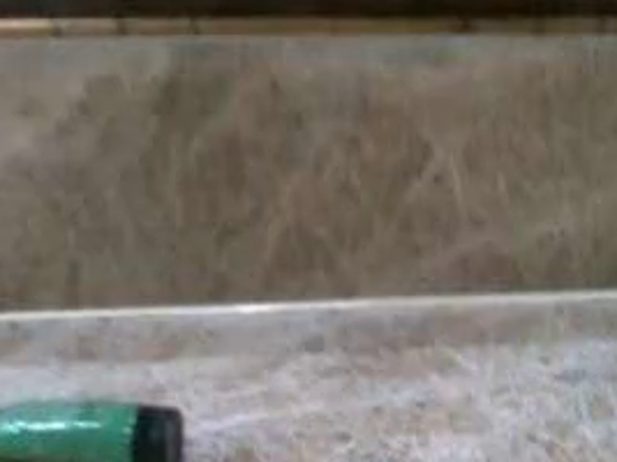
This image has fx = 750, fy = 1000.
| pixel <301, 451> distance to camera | 35 cm |
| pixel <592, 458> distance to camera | 35 cm |
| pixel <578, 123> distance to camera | 46 cm |
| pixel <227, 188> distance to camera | 44 cm |
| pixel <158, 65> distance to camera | 43 cm |
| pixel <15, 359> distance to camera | 41 cm |
